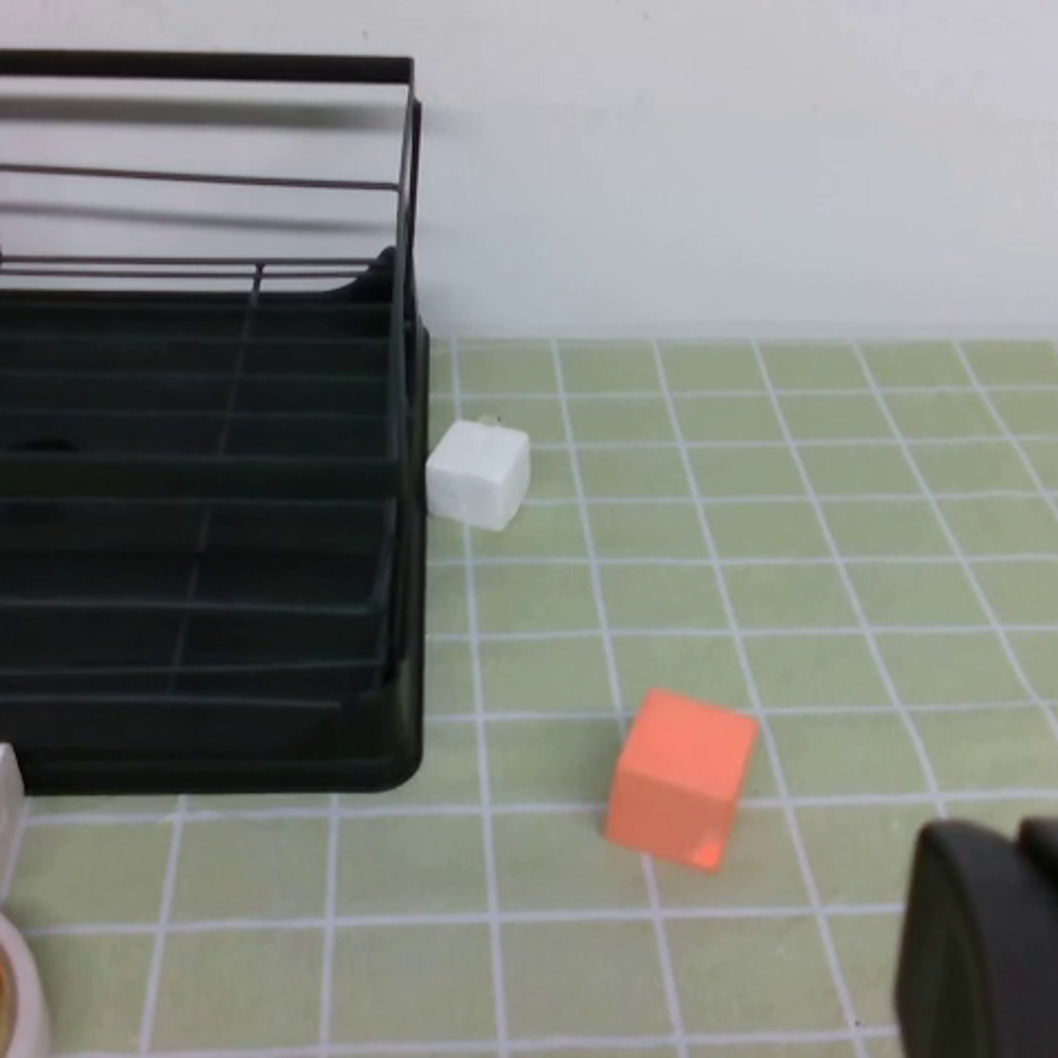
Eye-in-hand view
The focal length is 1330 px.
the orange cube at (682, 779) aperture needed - 4 centimeters
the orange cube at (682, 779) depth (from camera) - 38 centimeters
